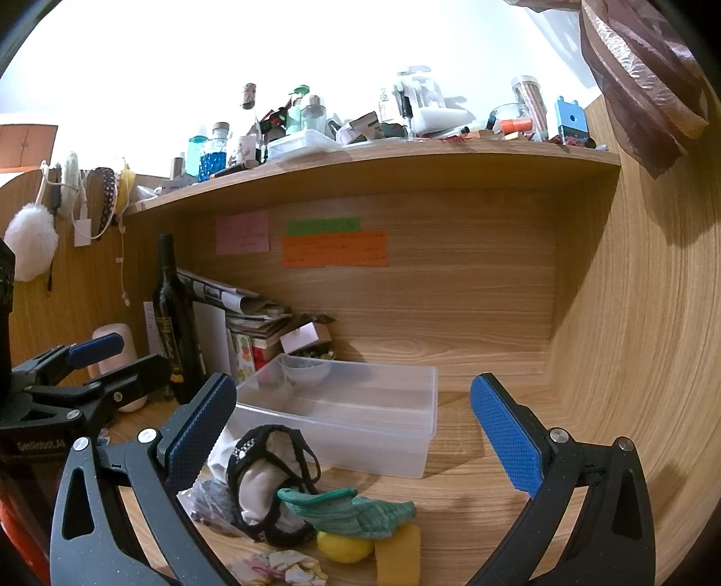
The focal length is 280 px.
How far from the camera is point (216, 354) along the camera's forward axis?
1.526ft

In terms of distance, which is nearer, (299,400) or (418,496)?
(418,496)

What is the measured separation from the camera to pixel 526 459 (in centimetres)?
6.0

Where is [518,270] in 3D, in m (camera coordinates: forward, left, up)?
(0.426, -0.288, 0.051)

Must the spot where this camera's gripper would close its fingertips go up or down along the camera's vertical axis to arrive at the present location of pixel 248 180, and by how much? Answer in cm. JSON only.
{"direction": "up", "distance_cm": 17.7}

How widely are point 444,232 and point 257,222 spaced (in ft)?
1.207

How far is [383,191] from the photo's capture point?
0.436m

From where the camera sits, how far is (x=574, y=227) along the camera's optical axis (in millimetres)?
320

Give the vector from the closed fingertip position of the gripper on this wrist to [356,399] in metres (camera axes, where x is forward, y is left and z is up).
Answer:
(0.297, -0.002, -0.125)

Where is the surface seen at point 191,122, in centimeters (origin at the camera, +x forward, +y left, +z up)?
(53.0, 43.0, 46.5)

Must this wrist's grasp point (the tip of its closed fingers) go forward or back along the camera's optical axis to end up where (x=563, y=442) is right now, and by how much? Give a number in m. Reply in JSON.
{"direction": "back", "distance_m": 0.073}

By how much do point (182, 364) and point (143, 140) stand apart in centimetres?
66.5

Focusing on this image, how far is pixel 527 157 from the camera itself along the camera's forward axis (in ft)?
0.707

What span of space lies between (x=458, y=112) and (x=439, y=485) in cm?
45.4

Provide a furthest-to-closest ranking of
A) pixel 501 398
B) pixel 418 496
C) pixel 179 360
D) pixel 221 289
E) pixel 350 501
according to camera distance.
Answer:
pixel 221 289
pixel 179 360
pixel 418 496
pixel 350 501
pixel 501 398

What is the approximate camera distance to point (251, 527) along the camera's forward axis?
0.170 meters

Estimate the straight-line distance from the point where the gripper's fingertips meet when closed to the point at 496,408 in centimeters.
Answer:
6.7

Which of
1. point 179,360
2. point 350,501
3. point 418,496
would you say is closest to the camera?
point 350,501

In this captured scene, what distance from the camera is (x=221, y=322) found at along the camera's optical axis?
444mm

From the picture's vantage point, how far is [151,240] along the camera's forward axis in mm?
455

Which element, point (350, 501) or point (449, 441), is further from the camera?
point (449, 441)

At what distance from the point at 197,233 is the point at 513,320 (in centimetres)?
70.7

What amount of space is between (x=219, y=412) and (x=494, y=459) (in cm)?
32.6

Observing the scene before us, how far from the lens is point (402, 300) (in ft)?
1.623

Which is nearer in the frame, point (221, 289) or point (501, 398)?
point (501, 398)

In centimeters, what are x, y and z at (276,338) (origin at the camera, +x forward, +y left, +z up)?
(48.8, 14.3, -7.2)

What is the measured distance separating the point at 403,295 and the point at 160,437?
45.8 centimetres
